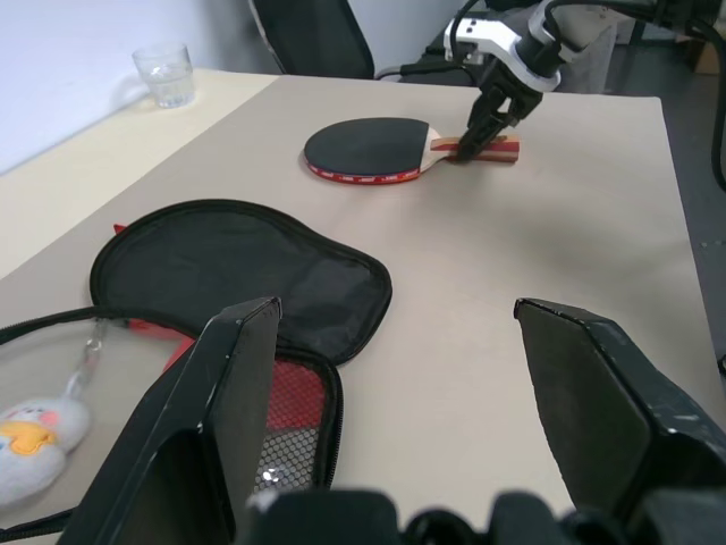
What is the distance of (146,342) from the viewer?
1.165 ft

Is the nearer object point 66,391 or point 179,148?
point 66,391

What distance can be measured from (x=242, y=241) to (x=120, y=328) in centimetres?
13.1

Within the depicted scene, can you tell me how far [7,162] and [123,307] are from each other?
419 mm

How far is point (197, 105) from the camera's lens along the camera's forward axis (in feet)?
2.362

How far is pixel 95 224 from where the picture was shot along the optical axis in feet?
1.606

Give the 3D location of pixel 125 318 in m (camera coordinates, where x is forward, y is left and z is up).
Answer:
(0.360, 0.193, -0.035)

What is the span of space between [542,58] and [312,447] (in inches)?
14.78

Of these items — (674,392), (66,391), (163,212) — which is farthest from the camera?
(163,212)

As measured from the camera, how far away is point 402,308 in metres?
0.360

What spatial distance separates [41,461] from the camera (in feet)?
0.829

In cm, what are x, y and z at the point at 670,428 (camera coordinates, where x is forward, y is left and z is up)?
(5.8, -4.0, -2.0)

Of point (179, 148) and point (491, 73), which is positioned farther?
point (179, 148)

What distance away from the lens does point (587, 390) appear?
7.2 cm

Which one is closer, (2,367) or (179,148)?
(2,367)

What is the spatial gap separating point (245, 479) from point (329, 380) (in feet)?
0.755

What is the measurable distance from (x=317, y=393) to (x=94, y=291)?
0.235m

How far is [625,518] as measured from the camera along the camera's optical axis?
0.063m

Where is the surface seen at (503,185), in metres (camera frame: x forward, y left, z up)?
(0.471, -0.147, 0.094)

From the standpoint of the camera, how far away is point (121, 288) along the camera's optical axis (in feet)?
1.276

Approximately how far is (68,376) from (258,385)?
0.327 m

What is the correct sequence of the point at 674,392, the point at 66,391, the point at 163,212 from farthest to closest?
the point at 163,212
the point at 66,391
the point at 674,392

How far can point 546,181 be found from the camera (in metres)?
0.470
